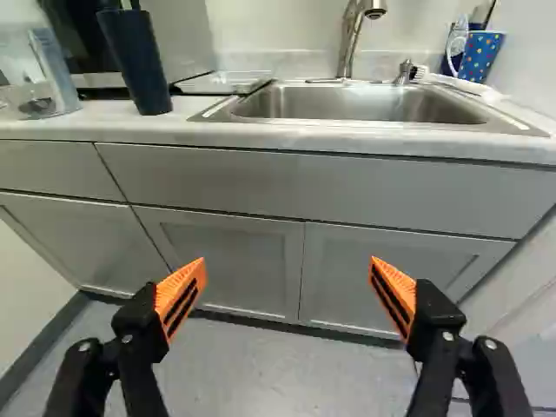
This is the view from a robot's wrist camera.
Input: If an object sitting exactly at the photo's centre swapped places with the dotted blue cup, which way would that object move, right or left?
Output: Right
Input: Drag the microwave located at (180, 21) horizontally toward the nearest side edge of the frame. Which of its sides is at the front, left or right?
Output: Left
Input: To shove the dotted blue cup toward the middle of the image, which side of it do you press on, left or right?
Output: Right
